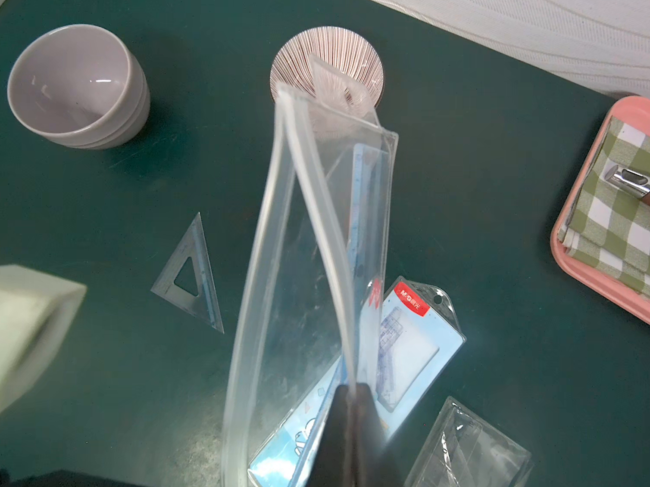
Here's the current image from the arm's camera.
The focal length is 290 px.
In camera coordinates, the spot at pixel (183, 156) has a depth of 34 centimetres.
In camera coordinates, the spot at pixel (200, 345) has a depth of 30 centimetres.
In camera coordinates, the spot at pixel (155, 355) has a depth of 30 centimetres.
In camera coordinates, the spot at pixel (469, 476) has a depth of 26 centimetres.
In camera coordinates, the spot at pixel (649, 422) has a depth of 25 centimetres.
